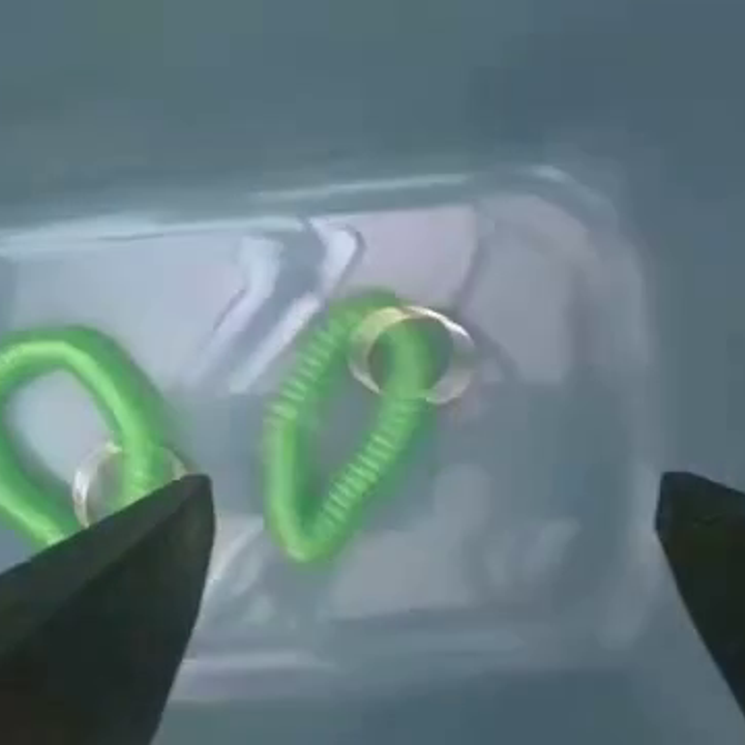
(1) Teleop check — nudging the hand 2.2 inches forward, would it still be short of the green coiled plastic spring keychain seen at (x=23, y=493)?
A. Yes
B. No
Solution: B
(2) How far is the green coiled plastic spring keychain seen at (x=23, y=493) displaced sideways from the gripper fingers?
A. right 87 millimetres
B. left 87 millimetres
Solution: B
